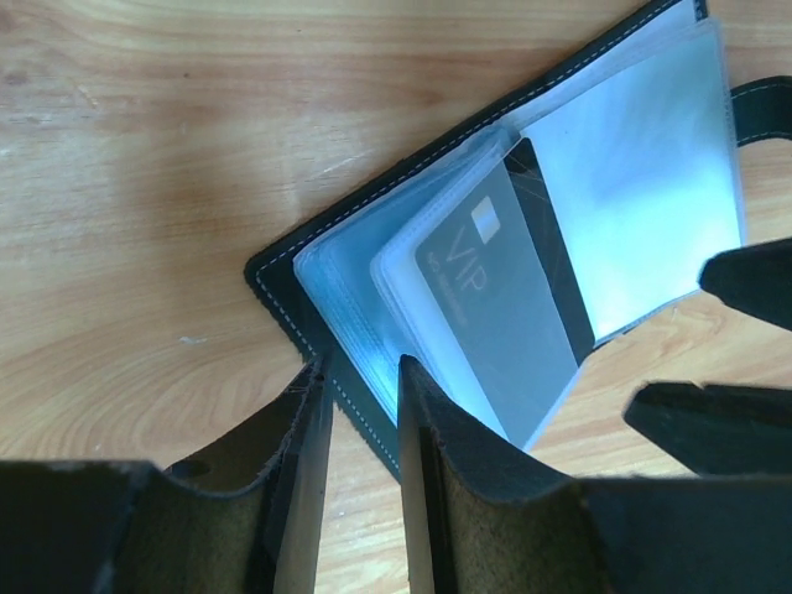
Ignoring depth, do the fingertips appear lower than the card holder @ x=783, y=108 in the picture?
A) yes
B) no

A

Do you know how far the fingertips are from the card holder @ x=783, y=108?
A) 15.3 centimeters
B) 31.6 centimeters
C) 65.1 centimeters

A

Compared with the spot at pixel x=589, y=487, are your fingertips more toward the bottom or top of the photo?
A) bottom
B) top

B

